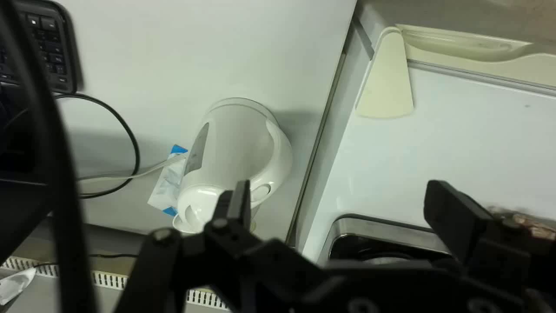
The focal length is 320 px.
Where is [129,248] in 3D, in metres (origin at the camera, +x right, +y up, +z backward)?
(-0.363, -0.220, -0.771)

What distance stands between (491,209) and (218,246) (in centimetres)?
55.2

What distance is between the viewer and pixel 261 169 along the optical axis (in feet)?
1.426

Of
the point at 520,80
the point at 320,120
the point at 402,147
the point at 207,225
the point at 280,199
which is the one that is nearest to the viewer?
the point at 207,225

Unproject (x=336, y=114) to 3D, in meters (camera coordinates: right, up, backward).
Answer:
(0.096, 0.073, -0.532)

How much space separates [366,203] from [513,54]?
28.7cm

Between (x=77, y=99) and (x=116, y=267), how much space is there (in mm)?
393

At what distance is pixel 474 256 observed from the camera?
95mm

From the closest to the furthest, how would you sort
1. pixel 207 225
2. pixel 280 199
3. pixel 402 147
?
1. pixel 207 225
2. pixel 402 147
3. pixel 280 199

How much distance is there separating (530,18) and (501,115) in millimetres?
137

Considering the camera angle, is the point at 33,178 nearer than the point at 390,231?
No

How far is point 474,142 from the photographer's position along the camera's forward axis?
0.451 m

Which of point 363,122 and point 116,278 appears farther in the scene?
point 116,278

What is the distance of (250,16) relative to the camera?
48.6 centimetres

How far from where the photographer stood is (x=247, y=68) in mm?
536

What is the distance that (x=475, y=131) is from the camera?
17.39 inches

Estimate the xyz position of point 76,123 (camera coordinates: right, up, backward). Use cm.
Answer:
(-39.7, 6.7, -62.3)

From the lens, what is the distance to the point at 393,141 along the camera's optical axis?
0.465m

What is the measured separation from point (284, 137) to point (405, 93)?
182 mm

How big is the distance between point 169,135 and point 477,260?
0.599 metres

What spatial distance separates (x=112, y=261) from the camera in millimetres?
750

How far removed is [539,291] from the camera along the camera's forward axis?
116mm

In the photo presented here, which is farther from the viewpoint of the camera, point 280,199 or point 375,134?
point 280,199
